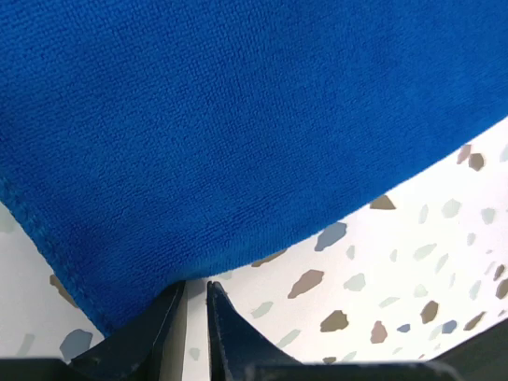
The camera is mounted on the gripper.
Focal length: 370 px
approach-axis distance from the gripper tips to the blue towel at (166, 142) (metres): 0.023
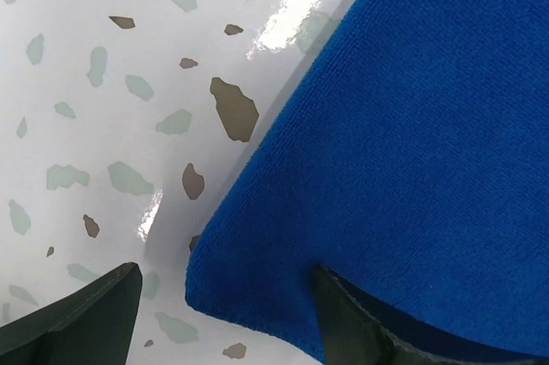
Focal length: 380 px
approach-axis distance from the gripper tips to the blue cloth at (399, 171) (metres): 0.020
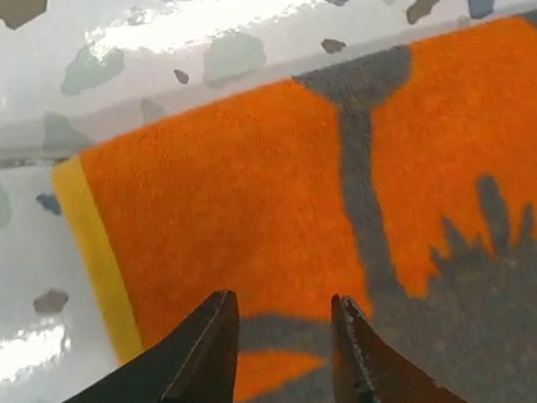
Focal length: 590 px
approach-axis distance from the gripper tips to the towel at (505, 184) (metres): 0.068
